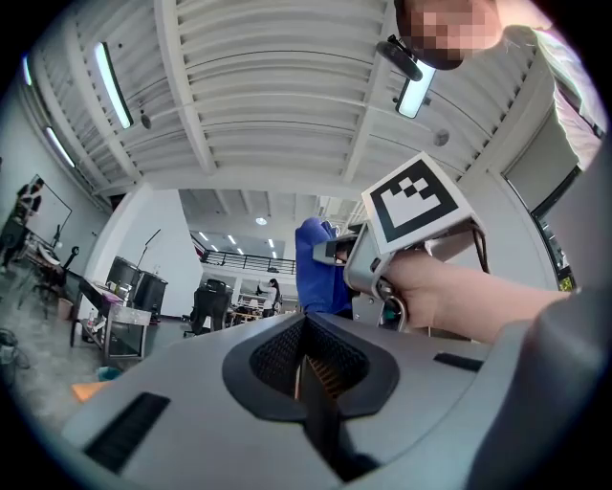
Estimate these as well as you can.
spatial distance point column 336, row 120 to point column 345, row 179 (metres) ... 0.72
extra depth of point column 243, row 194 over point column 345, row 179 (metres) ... 2.63
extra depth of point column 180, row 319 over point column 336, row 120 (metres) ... 2.06
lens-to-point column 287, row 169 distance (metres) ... 1.88
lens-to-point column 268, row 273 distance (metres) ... 5.71
